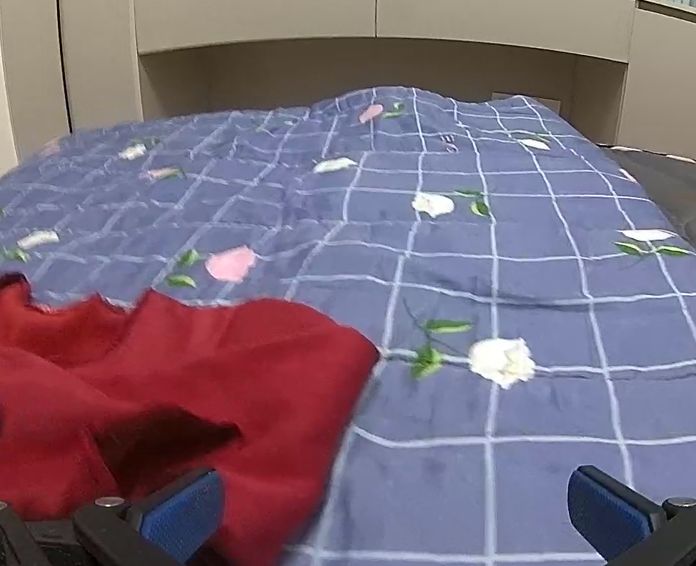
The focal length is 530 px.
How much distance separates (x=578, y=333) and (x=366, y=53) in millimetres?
1524

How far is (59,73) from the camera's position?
4.644 feet

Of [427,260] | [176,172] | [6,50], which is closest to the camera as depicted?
[427,260]

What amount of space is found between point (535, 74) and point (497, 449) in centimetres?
175.7

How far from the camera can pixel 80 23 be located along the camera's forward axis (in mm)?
1331

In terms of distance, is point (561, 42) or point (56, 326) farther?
point (561, 42)

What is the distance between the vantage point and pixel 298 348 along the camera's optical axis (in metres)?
0.266

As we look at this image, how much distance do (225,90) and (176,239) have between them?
1421mm

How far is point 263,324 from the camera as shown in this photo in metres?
0.297

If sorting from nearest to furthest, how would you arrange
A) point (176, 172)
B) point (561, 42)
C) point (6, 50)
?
point (176, 172)
point (561, 42)
point (6, 50)

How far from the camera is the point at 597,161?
0.610m

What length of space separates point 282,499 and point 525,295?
0.234m

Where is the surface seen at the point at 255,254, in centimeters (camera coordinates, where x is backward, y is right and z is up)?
(-44.5, -7.8, 2.5)

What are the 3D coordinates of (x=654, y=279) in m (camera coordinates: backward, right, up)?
(-0.349, 0.226, 0.007)

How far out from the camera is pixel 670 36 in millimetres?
1121

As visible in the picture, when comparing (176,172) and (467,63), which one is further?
(467,63)

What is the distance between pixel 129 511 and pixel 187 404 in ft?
0.552

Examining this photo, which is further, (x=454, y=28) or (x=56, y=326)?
(x=454, y=28)

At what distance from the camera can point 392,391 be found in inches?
10.78

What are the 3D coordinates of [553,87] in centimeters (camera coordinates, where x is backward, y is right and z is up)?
(-172.5, 71.6, 71.9)

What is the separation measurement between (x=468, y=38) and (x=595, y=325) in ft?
3.772

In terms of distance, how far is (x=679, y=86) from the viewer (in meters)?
1.181

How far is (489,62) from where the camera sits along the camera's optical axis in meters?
1.655
